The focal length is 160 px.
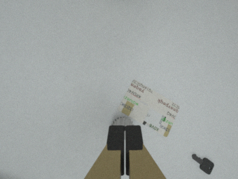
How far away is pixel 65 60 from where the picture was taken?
9.44 inches

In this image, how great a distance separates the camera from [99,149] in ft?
0.733

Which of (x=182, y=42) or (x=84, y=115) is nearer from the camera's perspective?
(x=84, y=115)

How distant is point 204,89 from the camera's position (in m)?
0.269

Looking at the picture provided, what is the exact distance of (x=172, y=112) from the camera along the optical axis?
25.0 cm

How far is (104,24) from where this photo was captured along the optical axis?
26.1 cm

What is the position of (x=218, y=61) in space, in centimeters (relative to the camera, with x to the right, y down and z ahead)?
(17.9, -5.1, 28.5)

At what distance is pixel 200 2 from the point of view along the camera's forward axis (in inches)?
11.97

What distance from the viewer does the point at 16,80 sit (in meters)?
0.224

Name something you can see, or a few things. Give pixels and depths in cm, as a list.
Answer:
- card [149,108]: 24.5 cm
- key [204,164]: 24.0 cm

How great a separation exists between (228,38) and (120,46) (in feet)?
0.693

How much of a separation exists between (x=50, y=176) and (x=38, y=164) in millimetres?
21

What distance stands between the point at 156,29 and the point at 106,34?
0.087 m

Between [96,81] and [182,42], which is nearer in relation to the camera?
[96,81]

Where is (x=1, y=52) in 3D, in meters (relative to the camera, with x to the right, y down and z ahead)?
(-0.157, -0.049, 0.228)

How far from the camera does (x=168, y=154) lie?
23.7cm

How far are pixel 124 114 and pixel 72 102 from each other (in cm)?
7.4
